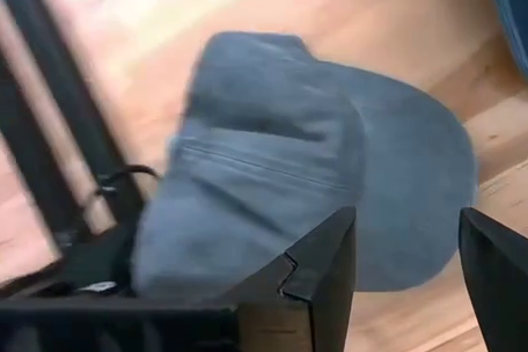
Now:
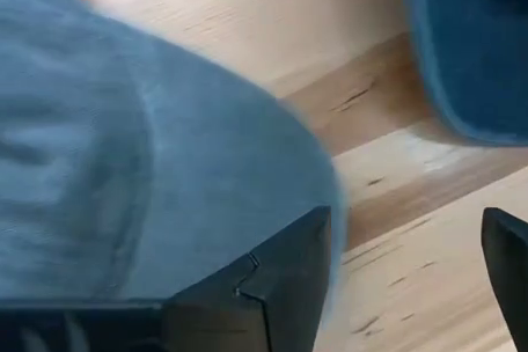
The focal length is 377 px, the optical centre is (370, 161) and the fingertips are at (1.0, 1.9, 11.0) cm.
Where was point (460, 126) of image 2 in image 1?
out of view
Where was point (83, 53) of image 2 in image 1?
[318, 84]
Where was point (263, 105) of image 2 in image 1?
[419, 97]
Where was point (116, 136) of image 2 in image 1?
[349, 125]
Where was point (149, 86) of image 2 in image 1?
[355, 95]
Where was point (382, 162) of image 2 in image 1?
[498, 123]
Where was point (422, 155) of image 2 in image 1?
[527, 114]
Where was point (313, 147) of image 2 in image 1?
[450, 118]
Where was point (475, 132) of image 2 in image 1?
out of view
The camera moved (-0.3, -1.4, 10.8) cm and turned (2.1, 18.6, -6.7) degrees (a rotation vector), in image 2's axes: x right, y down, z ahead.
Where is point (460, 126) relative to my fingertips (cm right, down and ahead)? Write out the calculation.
Same point in image 1: out of view, so can't triangulate
Estimated depth ~ 18.3 cm
Right of the camera = (x - centre x) * depth / focal length = (460 - 370) * 18.3 / 377 = 4.4 cm
Down from the camera = (y - centre y) * depth / focal length = (126 - 161) * 18.3 / 377 = -1.7 cm
From the fingertips = (right, down, depth) - fingertips = (4.4, -1.7, 18.3) - (1.0, 1.9, 11.0) = (3.4, -3.6, 7.3) cm
Between the fingers? no
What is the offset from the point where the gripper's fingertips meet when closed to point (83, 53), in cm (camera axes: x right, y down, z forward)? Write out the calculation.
Same point in image 1: (318, 84)
Lens distortion: small
Without the rotation = (318, 84) rotated by (-2.1, -18.6, 6.7) degrees = (194, 78)
Shift in x = 194 - 83 = 111 px
Pixels from centre = 194 - 370 = -176 px
Depth = (focal length * move right - pixels from centre * move ahead) / shift = (377 * (-0.3) - (-176) * 10.8) / 111 = (-113.1 - (-1900.8)) / 111 = 1787.7 / 111 = 16.1 cm
Right of the camera ~ -12.5 cm
Down from the camera ~ -4.7 cm
From the fingertips = (right, down, depth) - fingertips = (-12.5, -4.7, 16.1) - (1.0, 1.9, 11.0) = (-13.5, -6.6, 5.1) cm
Between the fingers? no
